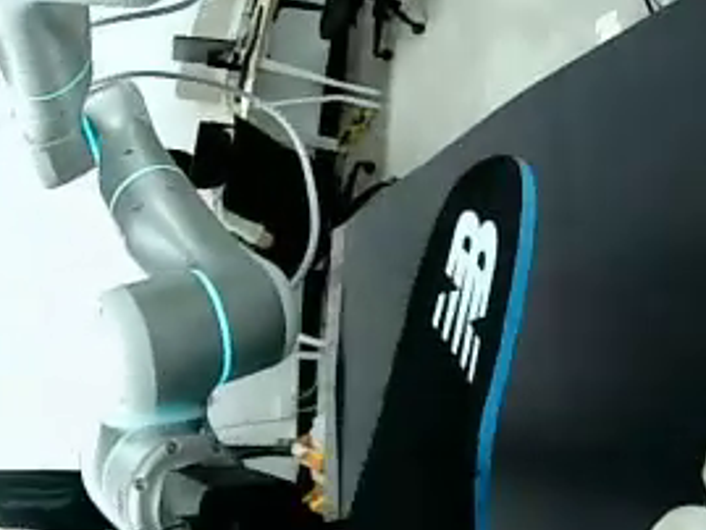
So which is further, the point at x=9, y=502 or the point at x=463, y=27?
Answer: the point at x=463, y=27
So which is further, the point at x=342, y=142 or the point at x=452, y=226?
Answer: the point at x=342, y=142
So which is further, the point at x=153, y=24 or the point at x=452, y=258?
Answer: the point at x=153, y=24
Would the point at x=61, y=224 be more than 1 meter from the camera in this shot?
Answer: yes
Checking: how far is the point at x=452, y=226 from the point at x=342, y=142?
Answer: 3.49 meters
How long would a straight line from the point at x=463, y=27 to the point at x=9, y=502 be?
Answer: 2.83 meters
